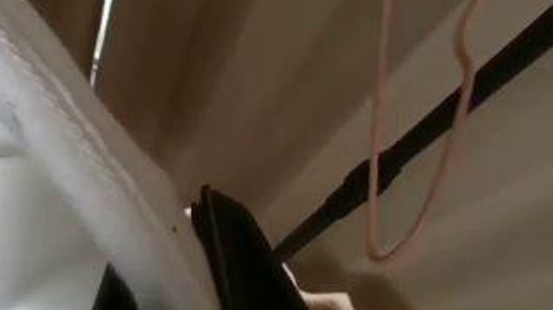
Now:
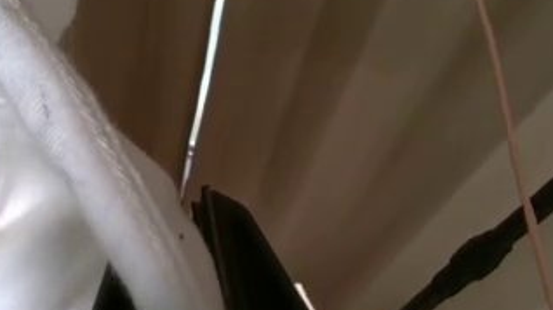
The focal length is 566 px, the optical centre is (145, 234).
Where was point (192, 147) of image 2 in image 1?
[96, 60]
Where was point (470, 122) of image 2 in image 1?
[371, 45]
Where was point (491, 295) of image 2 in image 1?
[377, 217]
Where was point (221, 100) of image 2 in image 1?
[126, 8]
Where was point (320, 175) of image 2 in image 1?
[225, 94]
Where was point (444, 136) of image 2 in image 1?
[346, 59]
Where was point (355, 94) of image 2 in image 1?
[263, 9]
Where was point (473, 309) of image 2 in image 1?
[360, 230]
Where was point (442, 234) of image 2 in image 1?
[337, 158]
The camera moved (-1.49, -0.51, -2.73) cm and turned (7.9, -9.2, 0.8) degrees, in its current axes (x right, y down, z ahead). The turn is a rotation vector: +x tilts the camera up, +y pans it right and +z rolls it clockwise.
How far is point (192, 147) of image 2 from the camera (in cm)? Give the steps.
In image 1: (96, 60)
Lens distortion: small
With the camera's turn undone = (96, 60) rotated by (-7.9, 9.2, -0.8) degrees = (186, 143)
Disparity in x = 186 - 192 = -6 px, too small to triangulate
Depth by eye ≈ 104.2 cm
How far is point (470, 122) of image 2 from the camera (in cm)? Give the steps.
In image 1: (371, 45)
Lens distortion: small
With the camera's turn undone = (371, 45) rotated by (-7.9, 9.2, -0.8) degrees = (471, 113)
Disparity in y = 113 - 122 = -9 px, too small to triangulate
Depth by eye ≈ 70.0 cm
